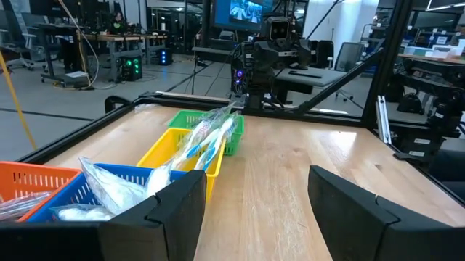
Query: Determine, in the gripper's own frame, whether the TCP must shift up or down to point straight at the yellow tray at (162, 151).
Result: Down.
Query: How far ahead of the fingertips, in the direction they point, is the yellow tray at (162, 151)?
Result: 275 mm forward.
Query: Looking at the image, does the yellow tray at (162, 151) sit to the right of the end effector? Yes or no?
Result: no
